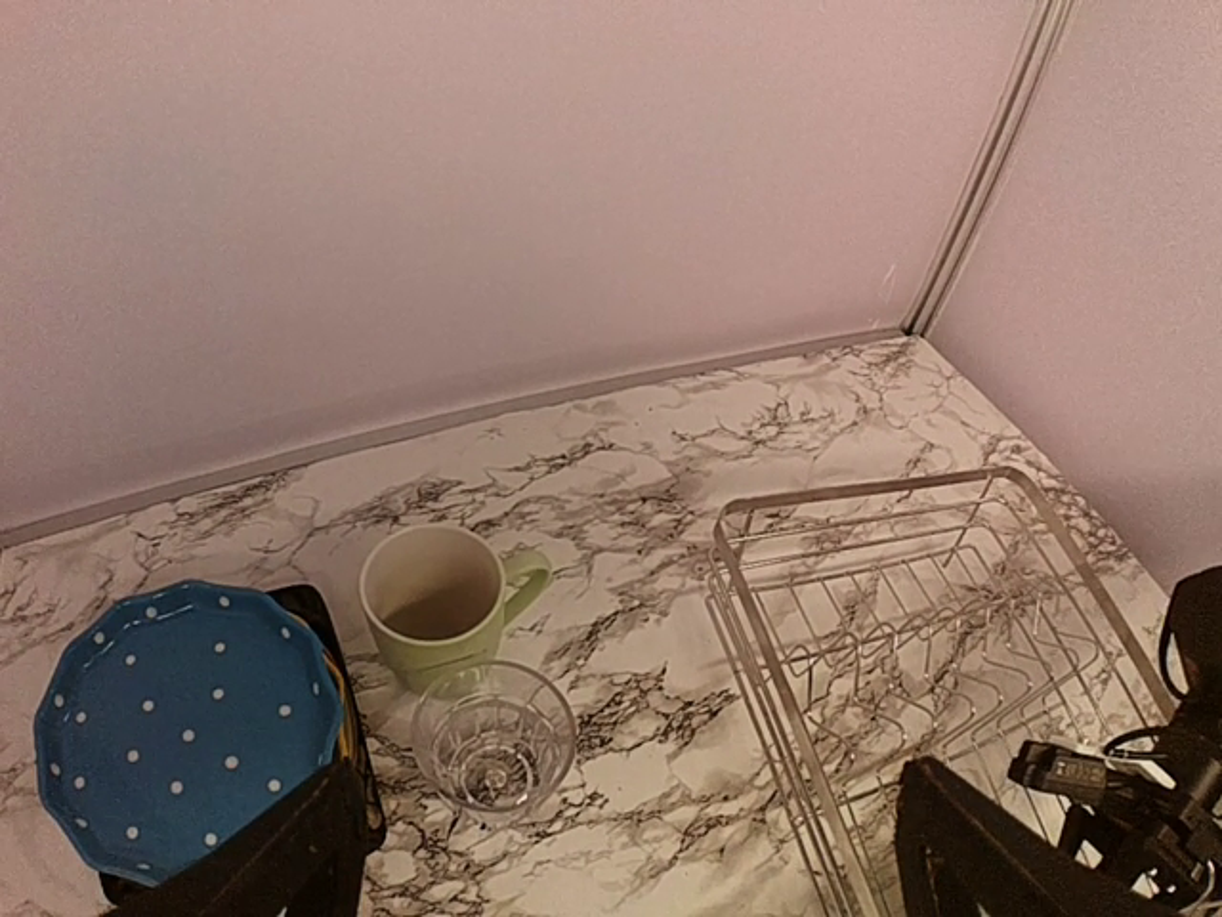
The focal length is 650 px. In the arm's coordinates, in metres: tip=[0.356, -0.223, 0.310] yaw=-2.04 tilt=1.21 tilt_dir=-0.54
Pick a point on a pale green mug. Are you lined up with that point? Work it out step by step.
Pale green mug: pixel (436, 602)
Going straight down, the gripper lands: below the picture
Offset right in the picture ≈ -0.078 m
Offset up in the picture ≈ 0.190 m
Picture right, in the arm's axes = (cos(yaw), sin(yaw)) = (cos(-2.04), sin(-2.04)) = (-0.452, -0.892)
Picture up, in the arm's axes = (-sin(yaw), cos(yaw)) = (0.892, -0.452)
Move = offset right · picture right + offset up · picture up = -0.078 · (-0.452, -0.892) + 0.190 · (0.892, -0.452) = (0.205, -0.016) m
New position = tip + move = (0.356, -0.223) + (0.205, -0.016) = (0.561, -0.239) m
Distance to move = √(0.205² + (-0.016)²) = 0.206 m
Lined up (within 0.02 m)? 0.206 ≥ 0.02, so no
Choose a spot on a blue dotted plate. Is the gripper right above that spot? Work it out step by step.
Blue dotted plate: pixel (182, 723)
Going straight down, the gripper lands: below the picture
Offset right in the picture ≈ -0.218 m
Offset up in the picture ≈ 0.079 m
Picture right, in the arm's axes = (cos(yaw), sin(yaw)) = (cos(-2.04), sin(-2.04)) = (-0.452, -0.892)
Picture up, in the arm's axes = (-sin(yaw), cos(yaw)) = (0.892, -0.452)
Move = offset right · picture right + offset up · picture up = -0.218 · (-0.452, -0.892) + 0.079 · (0.892, -0.452) = (0.169, 0.159) m
New position = tip + move = (0.356, -0.223) + (0.169, 0.159) = (0.525, -0.064) m
Distance to move = √(0.169² + 0.159²) = 0.232 m
Lined up (within 0.02 m)? 0.232 ≥ 0.02, so no
